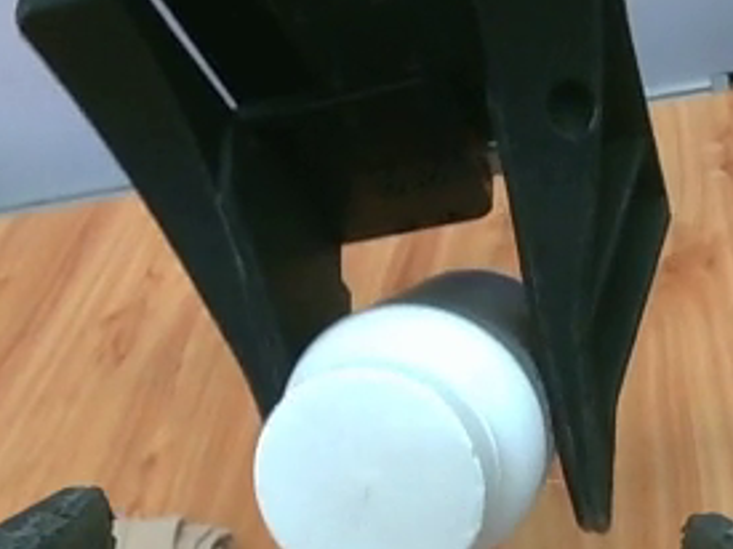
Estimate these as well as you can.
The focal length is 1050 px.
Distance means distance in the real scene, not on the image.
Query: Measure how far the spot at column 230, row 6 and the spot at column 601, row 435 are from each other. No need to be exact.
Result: 11 cm
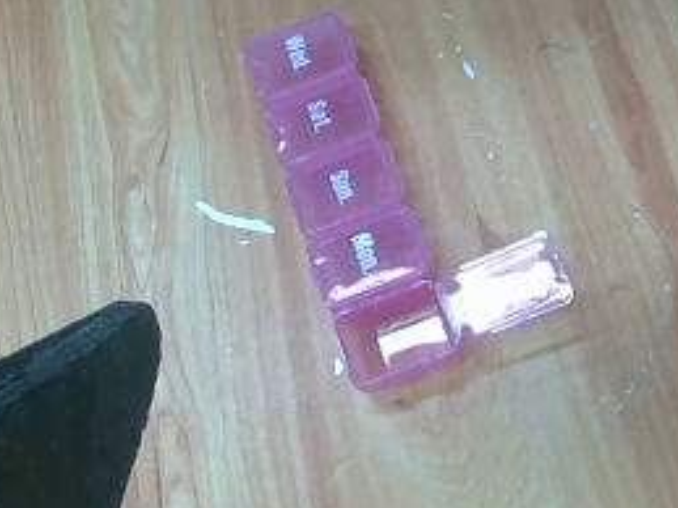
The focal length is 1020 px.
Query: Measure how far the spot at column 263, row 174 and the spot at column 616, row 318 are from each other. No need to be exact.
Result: 14 cm
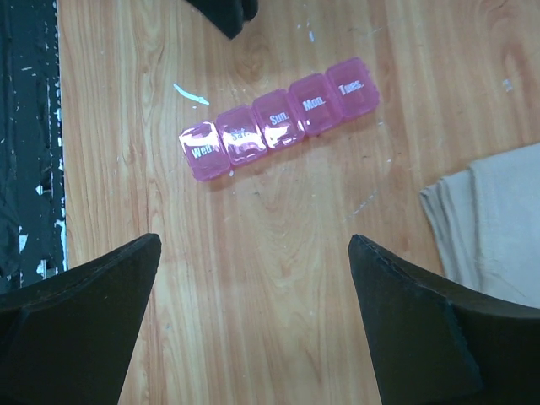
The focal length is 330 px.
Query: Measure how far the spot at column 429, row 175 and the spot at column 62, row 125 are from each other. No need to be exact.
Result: 29 cm
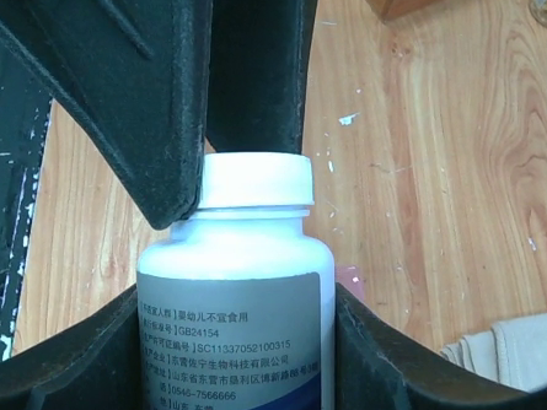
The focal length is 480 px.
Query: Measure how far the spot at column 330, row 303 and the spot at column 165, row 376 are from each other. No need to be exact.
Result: 4 cm
